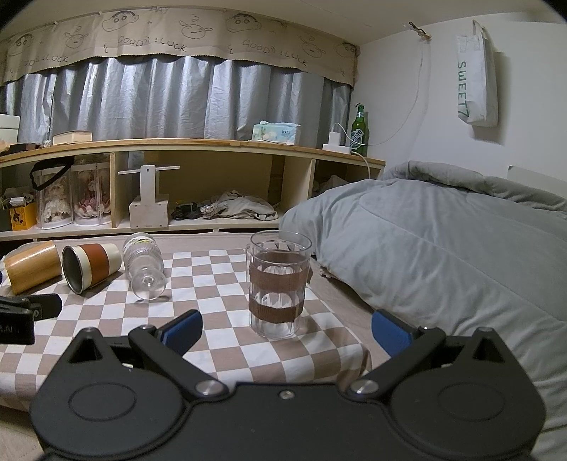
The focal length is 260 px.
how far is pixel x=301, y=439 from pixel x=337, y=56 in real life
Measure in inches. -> 57.2 in.
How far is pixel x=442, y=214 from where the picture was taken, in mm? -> 527 mm.
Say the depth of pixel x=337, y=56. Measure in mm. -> 1071 mm.
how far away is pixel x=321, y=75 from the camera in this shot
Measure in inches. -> 42.8 in.
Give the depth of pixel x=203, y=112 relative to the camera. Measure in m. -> 0.974 m.
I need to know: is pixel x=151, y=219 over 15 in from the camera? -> Yes.
